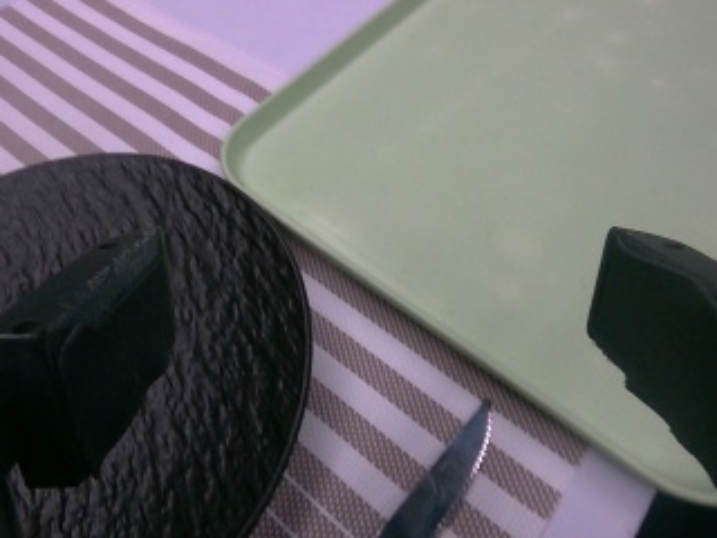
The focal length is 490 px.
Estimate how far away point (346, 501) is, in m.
0.17
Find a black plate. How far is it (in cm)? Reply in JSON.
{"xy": [209, 258], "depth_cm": 21.0}
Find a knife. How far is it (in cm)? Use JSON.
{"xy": [444, 476], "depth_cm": 17.3}
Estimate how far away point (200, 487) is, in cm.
16.4
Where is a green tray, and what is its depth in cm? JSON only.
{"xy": [455, 169], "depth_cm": 24.5}
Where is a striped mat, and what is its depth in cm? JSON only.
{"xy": [377, 359], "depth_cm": 20.0}
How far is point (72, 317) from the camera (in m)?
0.07
